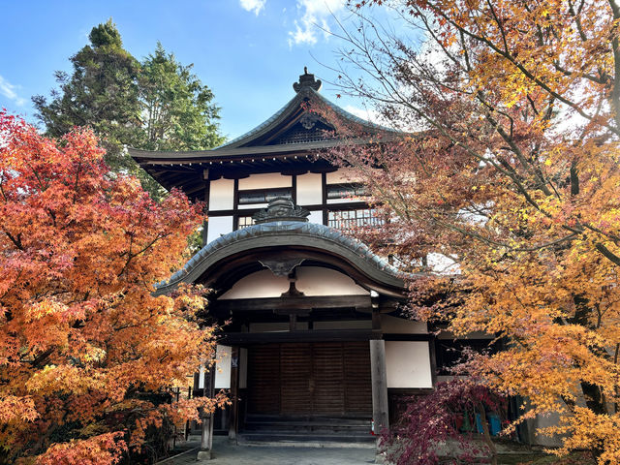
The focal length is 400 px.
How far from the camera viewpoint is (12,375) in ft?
16.5

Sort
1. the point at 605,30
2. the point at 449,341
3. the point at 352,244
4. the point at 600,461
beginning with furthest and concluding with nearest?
the point at 449,341
the point at 352,244
the point at 600,461
the point at 605,30

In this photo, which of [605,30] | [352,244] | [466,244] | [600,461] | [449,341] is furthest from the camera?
[449,341]

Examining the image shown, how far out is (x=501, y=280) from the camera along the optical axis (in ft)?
20.5

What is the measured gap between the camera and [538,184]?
5457mm

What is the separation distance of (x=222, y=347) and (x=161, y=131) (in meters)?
17.7

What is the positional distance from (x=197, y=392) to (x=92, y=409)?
290 inches

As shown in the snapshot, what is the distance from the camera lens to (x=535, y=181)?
530 cm

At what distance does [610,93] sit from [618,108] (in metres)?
0.56

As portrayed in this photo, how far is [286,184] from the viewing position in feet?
43.9

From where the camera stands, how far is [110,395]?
217 inches

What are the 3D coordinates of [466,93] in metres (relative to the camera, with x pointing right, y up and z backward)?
(2.14, 1.90, -5.50)

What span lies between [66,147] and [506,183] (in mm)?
6877

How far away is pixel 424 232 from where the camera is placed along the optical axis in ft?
24.0

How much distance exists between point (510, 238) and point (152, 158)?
10.8m

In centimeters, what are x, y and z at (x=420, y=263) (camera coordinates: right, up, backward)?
(280, -79, -1017)

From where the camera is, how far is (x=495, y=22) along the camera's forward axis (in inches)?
187

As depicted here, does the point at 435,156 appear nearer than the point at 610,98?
No

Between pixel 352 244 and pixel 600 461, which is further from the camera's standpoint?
pixel 352 244

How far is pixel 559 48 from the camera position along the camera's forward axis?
4.67 m

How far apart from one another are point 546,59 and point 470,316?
429cm

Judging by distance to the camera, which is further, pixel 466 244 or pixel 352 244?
pixel 352 244

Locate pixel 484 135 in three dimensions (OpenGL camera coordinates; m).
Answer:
(2.68, 1.49, -6.17)
